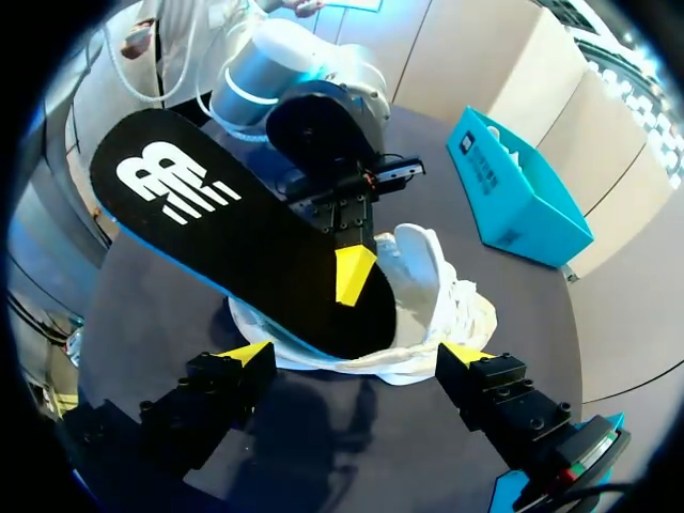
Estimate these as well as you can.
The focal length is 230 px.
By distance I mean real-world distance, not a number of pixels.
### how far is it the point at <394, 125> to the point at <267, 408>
66.4 cm

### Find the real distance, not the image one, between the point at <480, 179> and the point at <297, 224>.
41.8 cm

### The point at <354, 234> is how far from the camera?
14.8 cm

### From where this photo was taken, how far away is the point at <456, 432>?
20.0 cm

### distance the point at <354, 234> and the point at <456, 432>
26.6 cm

